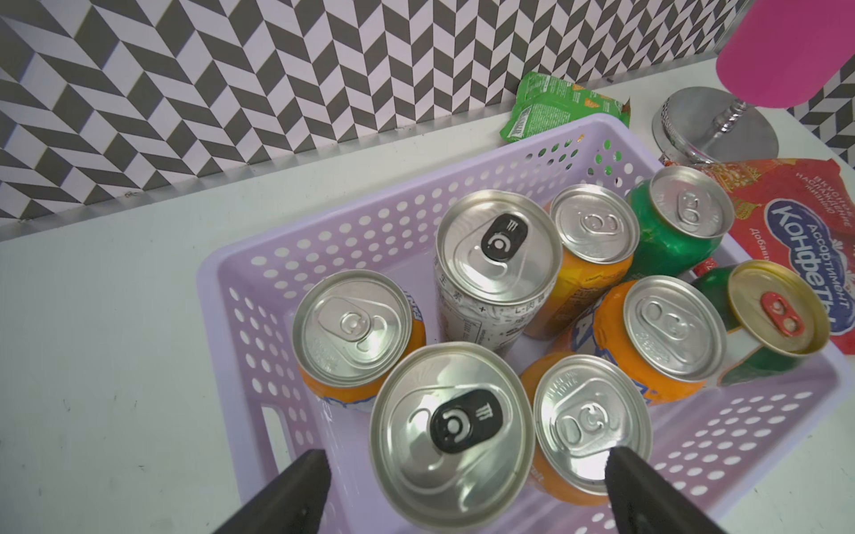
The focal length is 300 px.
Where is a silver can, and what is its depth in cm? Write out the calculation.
Position in the image: (452, 427)
Opposite edges: (369, 436), (534, 436)
Size in the image = 534 − 369 = 165 px
Actual size ≈ 5.5 cm
Distance = focal length × actual size ÷ size in the image = 300 × 5.5 ÷ 165 = 10.0 cm
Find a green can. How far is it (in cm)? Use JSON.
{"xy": [767, 305], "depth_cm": 17.0}
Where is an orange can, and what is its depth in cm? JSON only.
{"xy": [595, 219], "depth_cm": 18.5}
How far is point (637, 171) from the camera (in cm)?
26.4
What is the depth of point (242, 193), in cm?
30.2
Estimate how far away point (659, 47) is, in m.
0.441
